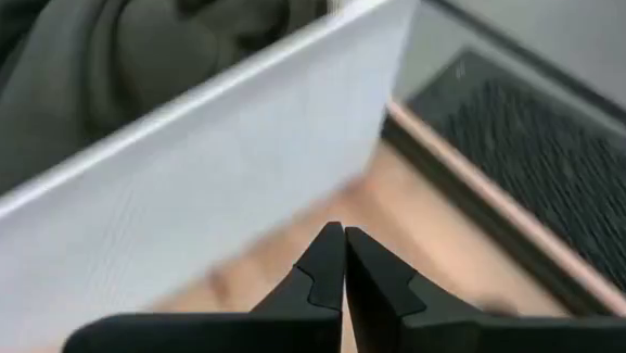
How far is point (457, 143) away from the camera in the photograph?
0.370m

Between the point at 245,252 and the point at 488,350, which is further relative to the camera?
the point at 245,252

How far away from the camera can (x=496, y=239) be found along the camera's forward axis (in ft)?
1.052

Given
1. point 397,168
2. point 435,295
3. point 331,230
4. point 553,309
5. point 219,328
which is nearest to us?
point 219,328

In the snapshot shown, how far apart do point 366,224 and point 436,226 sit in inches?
2.61

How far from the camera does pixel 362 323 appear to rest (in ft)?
0.268

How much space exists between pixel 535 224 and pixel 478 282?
7.7 cm

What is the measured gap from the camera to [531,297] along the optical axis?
29.6 centimetres

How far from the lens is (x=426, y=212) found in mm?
340

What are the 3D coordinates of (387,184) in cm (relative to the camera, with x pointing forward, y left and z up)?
(35.8, -7.6, -0.8)

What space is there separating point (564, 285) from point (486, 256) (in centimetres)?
6.3

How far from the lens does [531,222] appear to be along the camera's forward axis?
0.320 metres

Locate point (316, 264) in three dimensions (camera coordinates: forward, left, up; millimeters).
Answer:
(77, -1, -19)

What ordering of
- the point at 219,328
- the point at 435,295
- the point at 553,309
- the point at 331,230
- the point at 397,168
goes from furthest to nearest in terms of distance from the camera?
the point at 397,168
the point at 553,309
the point at 331,230
the point at 435,295
the point at 219,328

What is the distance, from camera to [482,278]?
1.011 feet

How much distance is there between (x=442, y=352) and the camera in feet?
0.148

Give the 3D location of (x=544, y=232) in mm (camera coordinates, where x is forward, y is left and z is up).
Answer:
(314, -208, -51)

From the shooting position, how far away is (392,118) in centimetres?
38.3

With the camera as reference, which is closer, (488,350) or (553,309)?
(488,350)

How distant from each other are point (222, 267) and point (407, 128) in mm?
235

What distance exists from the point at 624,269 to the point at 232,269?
1.134ft

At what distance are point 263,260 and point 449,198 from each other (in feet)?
0.627

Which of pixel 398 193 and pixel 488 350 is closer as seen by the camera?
pixel 488 350
